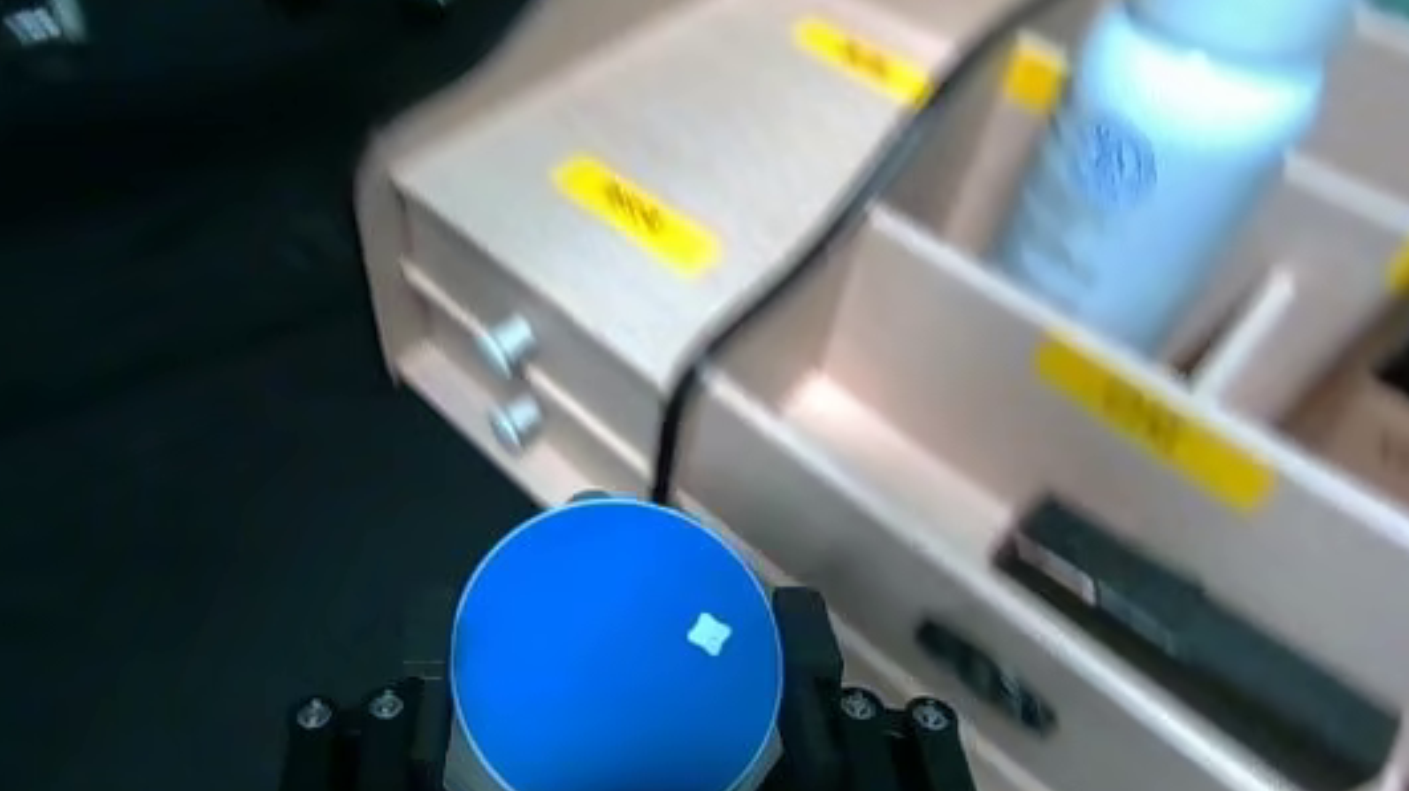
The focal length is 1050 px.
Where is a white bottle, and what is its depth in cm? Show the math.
Pixel: (1195, 88)
Edge pixels: (1100, 19), (1299, 137)
Size in pixels = sqrt((1299 - 1100)**2 + (137 - 19)**2) = 231 px
True size ~ 4.1 cm
Depth = focal length * true size / size in pixels = 1050 * 4.1 / 231 = 18.6 cm
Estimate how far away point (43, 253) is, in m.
0.375
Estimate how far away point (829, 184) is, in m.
0.285
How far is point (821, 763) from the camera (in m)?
0.133
